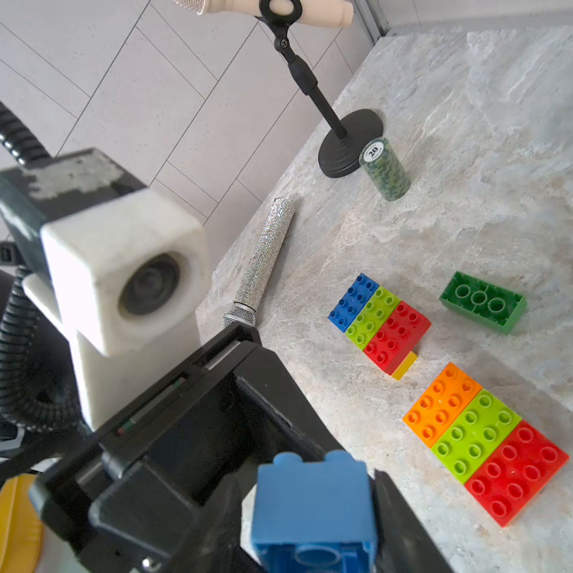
<question>If this photo were printed and then turned round through a half circle, which side would the upturned dark green brick located at (482, 302) be on, right or left?
Options: left | right</question>
<answer>left</answer>
<question>If the upturned dark green brick located at (482, 302) were dragged vertically to the bottom of the photo, would the bottom-right quarter contain it?
Options: yes | no</question>
<answer>yes</answer>
<question>Which word, left or right, makes 'the yellow brick located at (404, 366) is not to the ___ of the gripper' false from the camera's view?
Options: left | right</question>
<answer>right</answer>
<question>If the gripper and the yellow brick located at (404, 366) were listed in the camera's left-to-right order, would the yellow brick located at (404, 366) come last?
Options: no | yes</question>
<answer>yes</answer>
